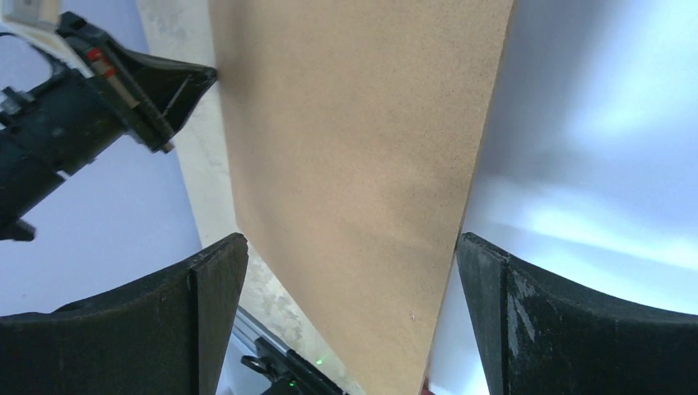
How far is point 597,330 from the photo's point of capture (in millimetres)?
64

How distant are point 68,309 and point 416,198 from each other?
0.476 feet

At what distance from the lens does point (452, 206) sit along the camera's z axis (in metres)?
0.166

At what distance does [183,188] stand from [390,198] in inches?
18.76

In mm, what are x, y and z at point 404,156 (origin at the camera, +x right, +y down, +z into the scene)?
(25, -24, 182)

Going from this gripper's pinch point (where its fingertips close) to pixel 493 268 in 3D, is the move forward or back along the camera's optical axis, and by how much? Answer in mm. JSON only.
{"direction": "back", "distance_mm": 38}

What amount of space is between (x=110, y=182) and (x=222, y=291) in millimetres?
485

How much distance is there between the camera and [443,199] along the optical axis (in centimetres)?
16.9

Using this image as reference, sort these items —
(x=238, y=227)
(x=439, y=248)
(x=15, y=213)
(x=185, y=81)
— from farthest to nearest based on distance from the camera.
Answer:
(x=238, y=227) > (x=185, y=81) > (x=15, y=213) > (x=439, y=248)

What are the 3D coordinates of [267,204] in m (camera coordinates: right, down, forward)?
(-0.085, 0.001, 0.343)

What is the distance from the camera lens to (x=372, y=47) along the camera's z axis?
0.583ft

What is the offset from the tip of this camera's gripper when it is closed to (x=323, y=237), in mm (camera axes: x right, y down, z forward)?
(-23, 11, 125)

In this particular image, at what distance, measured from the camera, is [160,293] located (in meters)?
0.084

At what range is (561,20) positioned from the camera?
0.141m

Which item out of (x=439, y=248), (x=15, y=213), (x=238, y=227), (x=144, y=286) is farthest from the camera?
(x=238, y=227)

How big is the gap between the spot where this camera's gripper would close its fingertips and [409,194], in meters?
0.051

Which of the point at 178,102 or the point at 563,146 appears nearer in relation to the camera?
the point at 563,146

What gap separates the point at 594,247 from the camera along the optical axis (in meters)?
0.161

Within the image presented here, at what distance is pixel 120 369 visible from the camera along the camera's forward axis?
0.069 metres

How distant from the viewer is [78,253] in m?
0.491

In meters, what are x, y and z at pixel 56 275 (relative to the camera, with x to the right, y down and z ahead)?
(-0.405, 0.097, 0.478)

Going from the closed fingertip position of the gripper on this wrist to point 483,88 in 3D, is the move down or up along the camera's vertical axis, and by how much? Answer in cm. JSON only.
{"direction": "up", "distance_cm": 6.0}

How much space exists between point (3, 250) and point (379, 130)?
20.34 inches

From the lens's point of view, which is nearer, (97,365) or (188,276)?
(97,365)

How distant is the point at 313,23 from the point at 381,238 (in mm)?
134

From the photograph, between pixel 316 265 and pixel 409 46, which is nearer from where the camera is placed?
pixel 409 46

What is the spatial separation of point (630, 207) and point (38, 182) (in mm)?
344
